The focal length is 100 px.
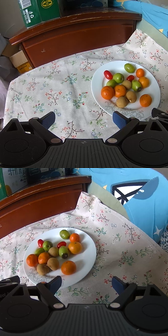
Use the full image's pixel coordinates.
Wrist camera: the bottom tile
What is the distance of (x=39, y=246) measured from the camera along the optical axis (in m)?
0.274

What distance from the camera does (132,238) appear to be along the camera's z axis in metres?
0.212

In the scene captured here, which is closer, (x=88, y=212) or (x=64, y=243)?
(x=64, y=243)

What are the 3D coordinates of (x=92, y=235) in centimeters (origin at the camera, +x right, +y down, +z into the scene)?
(2.9, -5.2, 30.4)

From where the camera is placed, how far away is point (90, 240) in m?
0.271

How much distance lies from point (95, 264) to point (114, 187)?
0.213m

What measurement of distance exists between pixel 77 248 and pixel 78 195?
0.247 meters

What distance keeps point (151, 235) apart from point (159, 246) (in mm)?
31

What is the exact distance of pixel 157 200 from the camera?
0.121 m

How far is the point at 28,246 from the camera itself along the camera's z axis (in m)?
0.290

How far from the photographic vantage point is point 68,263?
0.204 metres

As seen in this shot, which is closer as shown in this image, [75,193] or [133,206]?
[133,206]

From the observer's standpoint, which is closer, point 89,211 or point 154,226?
point 154,226

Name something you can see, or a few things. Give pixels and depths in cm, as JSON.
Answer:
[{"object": "big blue plush cushion", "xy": [146, 201], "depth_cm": 14.4}, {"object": "white plate", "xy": [88, 250], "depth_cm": 25.4}, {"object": "floral cloth", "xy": [133, 250], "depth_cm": 21.4}]

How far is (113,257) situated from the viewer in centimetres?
24.5

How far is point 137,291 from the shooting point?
7.5 centimetres

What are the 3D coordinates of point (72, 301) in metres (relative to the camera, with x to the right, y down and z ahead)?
(-0.024, 0.103, 0.180)

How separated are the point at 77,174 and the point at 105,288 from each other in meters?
0.522
